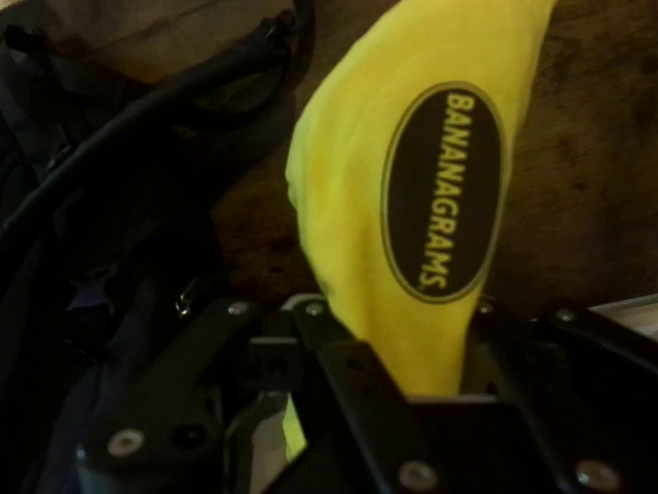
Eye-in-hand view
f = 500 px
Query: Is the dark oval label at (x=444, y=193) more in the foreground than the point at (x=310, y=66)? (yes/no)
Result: Yes
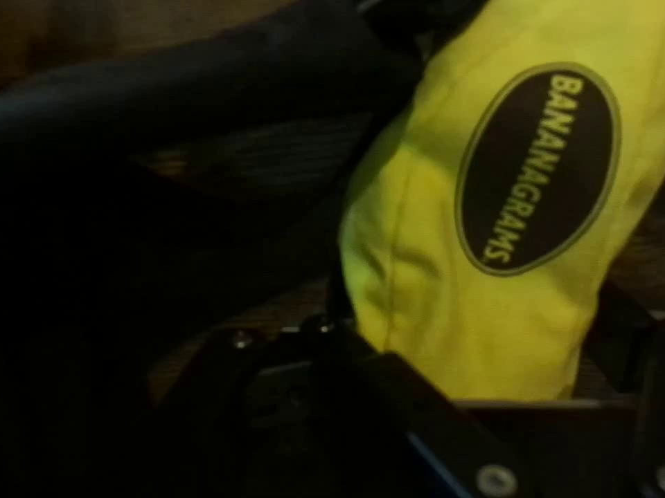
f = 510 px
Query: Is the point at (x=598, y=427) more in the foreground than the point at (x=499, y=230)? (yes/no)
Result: Yes
